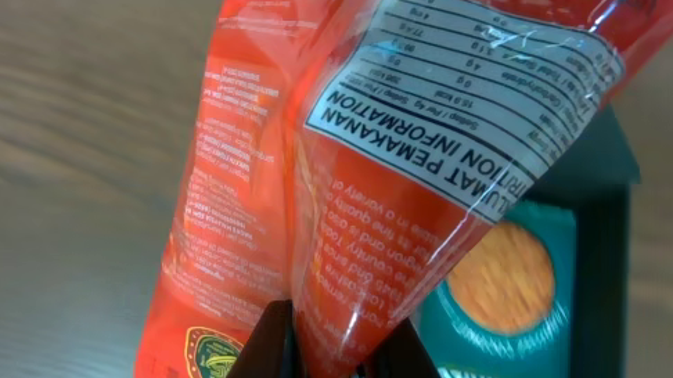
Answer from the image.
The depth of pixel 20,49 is 27.7cm.
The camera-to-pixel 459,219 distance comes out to 7.0cm.
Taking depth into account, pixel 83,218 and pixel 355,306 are 23.9cm apart.
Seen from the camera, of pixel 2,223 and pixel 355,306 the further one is pixel 2,223.
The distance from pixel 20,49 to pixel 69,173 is 9.1cm.
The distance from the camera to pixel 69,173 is 26.5cm.
